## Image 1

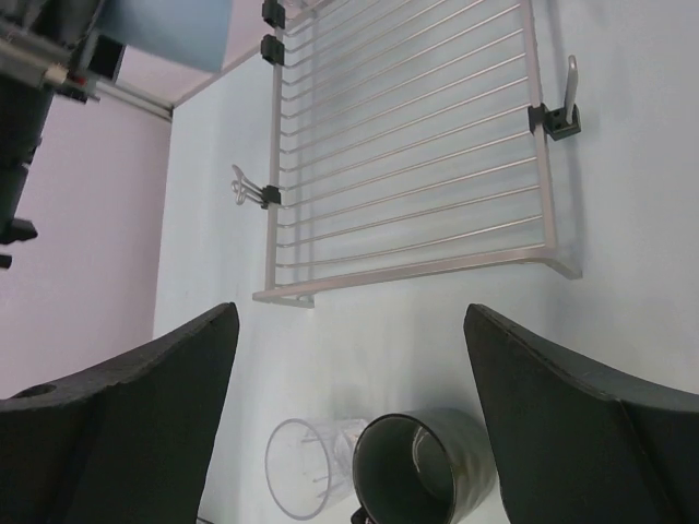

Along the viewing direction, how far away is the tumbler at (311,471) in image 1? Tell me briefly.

It's about 43.5cm away.

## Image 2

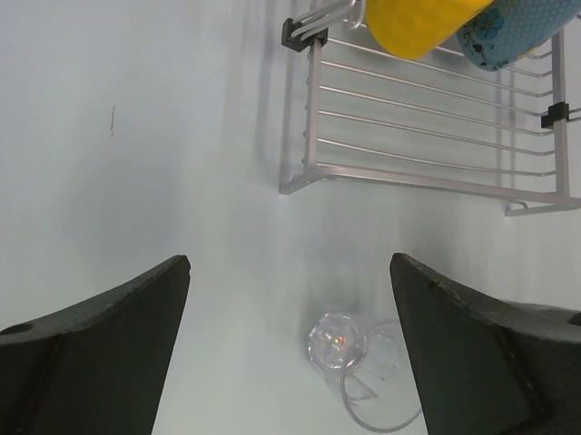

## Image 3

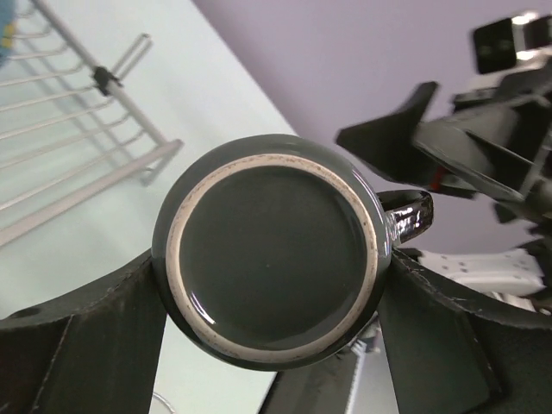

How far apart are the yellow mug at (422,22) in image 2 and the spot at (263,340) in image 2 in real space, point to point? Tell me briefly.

I get 31.3cm.

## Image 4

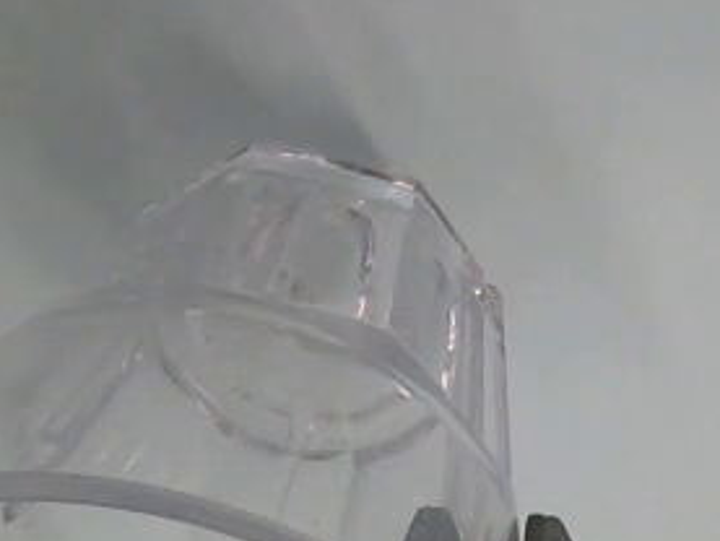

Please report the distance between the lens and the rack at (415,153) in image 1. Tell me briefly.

45.4cm, roughly.

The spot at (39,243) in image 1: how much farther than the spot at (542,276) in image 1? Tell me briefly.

34.6cm more distance.

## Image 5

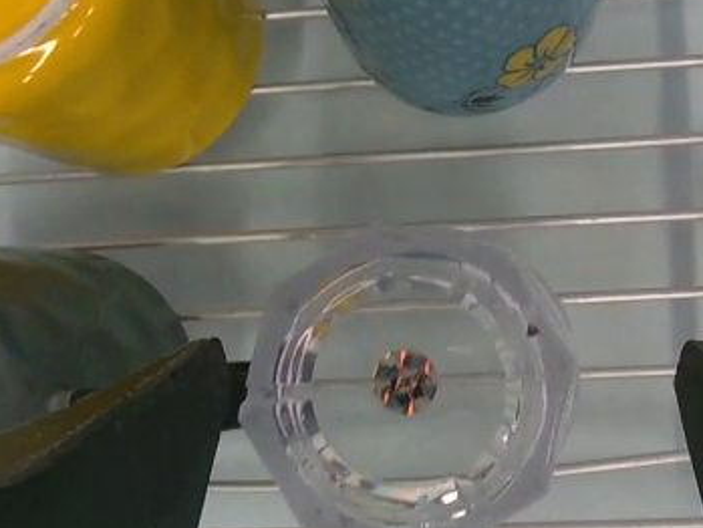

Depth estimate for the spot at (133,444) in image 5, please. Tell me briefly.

It's roughly 11.2cm from the lens.

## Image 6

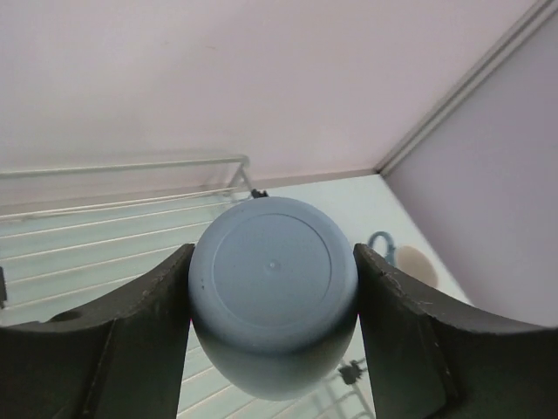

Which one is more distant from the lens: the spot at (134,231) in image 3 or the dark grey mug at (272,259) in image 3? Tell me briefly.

The spot at (134,231) in image 3.

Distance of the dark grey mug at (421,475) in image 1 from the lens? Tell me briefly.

About 38.6cm.

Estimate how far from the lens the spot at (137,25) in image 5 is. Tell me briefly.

18.5cm.

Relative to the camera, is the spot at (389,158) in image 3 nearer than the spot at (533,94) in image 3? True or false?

False.

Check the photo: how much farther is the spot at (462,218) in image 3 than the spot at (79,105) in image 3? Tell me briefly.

That's about 36.7cm.

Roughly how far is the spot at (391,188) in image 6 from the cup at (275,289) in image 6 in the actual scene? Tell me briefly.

About 78.8cm apart.

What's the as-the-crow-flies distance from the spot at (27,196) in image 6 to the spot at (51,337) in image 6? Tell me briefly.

roughly 41.5cm

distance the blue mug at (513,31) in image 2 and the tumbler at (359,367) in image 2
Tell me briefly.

Straight line: 35.7cm.

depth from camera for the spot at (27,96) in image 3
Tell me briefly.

The camera is 35.5cm from the spot at (27,96) in image 3.

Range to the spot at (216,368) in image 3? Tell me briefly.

Close to 36.5cm.

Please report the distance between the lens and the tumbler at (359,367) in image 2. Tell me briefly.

Somewhere near 35.6cm.

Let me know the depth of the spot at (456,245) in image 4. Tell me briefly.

It's about 20.6cm away.

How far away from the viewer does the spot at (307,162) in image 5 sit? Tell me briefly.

It's 29.2cm away.

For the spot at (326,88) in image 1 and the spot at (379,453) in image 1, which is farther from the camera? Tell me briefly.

That's the spot at (326,88) in image 1.

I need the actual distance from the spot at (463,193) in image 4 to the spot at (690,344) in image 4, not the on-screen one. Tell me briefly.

About 6.0cm, straight-line.

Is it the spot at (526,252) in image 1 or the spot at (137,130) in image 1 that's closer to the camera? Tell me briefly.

The spot at (526,252) in image 1 is closer.

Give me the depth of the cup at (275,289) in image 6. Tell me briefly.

Close to 10.2cm.

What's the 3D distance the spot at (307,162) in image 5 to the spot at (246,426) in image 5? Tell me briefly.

I get 14.9cm.

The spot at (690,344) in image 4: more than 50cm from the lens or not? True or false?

False.

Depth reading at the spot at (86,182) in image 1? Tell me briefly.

Approximately 76.7cm.

